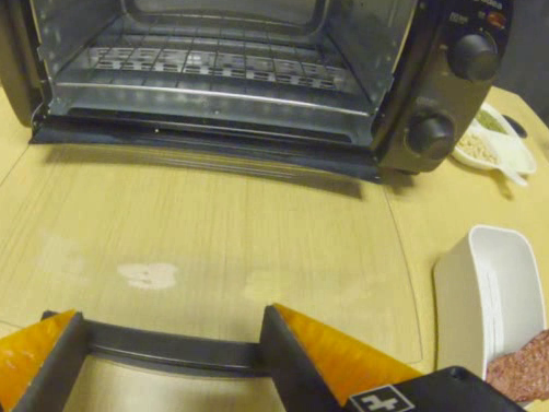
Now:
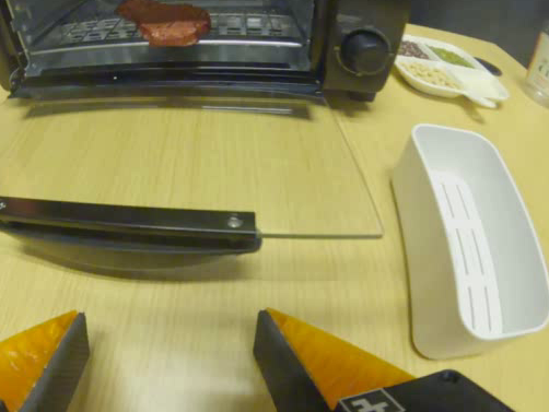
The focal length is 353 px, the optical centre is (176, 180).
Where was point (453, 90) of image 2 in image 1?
[490, 163]
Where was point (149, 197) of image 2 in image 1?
[207, 292]
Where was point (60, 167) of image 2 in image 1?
[99, 242]
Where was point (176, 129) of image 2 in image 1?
[226, 201]
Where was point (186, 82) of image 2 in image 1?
[234, 145]
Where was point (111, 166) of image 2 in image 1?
[159, 247]
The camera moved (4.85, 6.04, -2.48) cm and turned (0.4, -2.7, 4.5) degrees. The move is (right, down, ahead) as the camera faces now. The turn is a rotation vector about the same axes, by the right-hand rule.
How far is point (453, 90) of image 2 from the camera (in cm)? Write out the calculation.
In image 1: (490, 163)
Lens distortion: too large to triangulate
Depth ≈ 26.4 cm
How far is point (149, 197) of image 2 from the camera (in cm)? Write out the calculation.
In image 1: (207, 292)
Lens distortion: too large to triangulate
Depth ≈ 21.3 cm
